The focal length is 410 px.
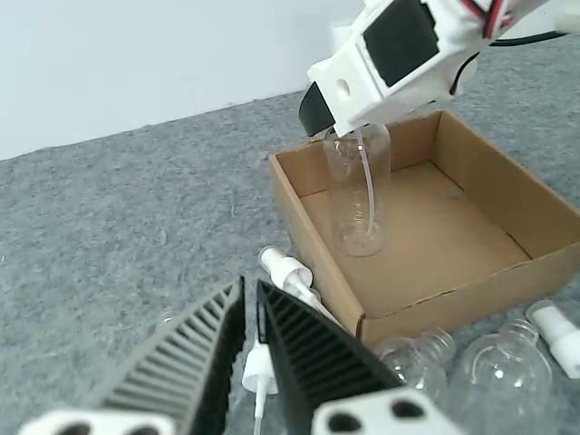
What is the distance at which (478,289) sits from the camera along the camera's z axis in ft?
0.814

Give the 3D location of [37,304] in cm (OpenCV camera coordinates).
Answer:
(-21.7, 7.1, 35.3)

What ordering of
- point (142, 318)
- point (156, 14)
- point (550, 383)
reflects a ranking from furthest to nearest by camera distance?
point (156, 14) → point (142, 318) → point (550, 383)

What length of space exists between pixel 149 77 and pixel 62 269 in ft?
0.843

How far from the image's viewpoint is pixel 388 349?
25.5 centimetres

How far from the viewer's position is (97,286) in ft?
1.182

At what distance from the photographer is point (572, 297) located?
0.928ft

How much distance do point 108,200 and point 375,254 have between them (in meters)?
0.279

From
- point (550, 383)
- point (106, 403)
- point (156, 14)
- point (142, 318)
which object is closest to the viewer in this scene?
point (106, 403)

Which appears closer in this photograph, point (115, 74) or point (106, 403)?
point (106, 403)

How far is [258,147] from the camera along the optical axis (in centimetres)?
47.0

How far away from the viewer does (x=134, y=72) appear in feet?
1.614

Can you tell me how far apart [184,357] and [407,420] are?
0.164 ft

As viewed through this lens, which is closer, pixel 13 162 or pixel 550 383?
pixel 550 383

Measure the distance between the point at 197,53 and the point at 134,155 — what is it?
151 mm

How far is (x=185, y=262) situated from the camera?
1.215 ft

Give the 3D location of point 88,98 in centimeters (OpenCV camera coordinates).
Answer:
(-24.1, -14.7, 49.2)

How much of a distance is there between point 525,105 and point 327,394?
495 millimetres

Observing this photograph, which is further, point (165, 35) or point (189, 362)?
point (165, 35)

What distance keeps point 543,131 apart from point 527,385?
301 millimetres

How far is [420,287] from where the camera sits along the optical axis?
0.320m

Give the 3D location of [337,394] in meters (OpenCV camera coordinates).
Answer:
(0.010, 0.036, 0.085)

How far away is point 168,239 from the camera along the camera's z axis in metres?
0.392
